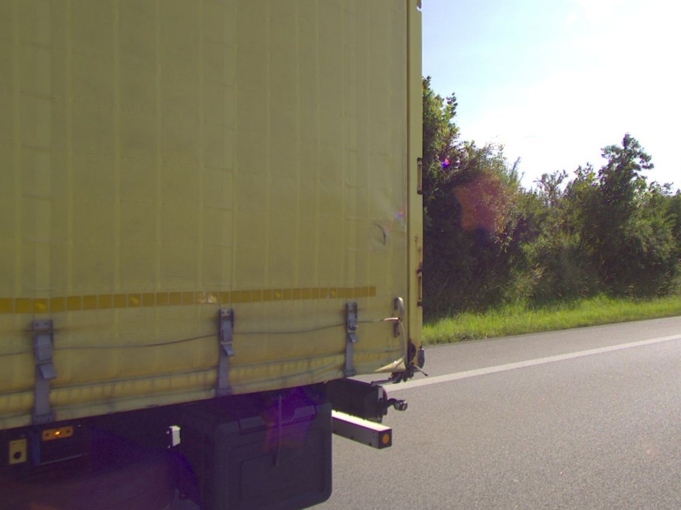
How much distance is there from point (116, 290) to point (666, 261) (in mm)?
29949

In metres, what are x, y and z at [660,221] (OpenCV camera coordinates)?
(15.05, -1.51, 27.82)

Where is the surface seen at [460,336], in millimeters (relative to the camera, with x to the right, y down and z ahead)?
(2564, 1666, 12644)

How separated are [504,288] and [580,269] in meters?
5.64

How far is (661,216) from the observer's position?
90.1 feet

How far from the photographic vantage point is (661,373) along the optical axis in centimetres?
824

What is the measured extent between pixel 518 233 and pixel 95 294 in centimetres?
2017

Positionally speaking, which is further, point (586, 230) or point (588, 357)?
point (586, 230)

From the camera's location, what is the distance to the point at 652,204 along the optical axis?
3048 cm

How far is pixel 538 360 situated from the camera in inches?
386

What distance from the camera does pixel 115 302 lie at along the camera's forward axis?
7.03 ft

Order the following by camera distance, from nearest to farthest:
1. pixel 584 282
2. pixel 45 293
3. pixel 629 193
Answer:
pixel 45 293 → pixel 584 282 → pixel 629 193

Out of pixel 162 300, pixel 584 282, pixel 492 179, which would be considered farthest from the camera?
pixel 584 282

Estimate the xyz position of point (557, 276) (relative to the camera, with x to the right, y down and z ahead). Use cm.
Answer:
(832, 79, 2269)

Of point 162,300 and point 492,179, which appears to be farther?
point 492,179

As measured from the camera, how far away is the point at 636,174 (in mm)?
26043

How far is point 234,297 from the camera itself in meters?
2.42

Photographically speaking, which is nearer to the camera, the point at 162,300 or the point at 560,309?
the point at 162,300

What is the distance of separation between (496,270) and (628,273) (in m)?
9.12

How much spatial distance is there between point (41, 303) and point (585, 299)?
22358 mm

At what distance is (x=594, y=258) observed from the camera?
25.5 metres

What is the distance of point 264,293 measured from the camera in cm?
249

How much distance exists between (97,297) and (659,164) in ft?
91.7
